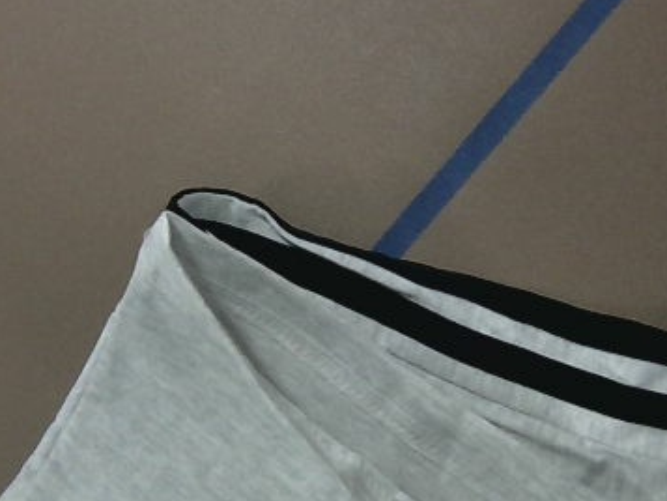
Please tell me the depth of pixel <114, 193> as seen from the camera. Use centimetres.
33.0 cm
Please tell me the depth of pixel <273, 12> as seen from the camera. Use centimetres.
32.5 cm
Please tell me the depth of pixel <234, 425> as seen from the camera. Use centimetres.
30.3 cm
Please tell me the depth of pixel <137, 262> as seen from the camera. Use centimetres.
32.0 cm
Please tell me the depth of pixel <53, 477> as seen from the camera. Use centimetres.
31.9 cm
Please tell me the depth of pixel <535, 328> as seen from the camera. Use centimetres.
28.2 cm
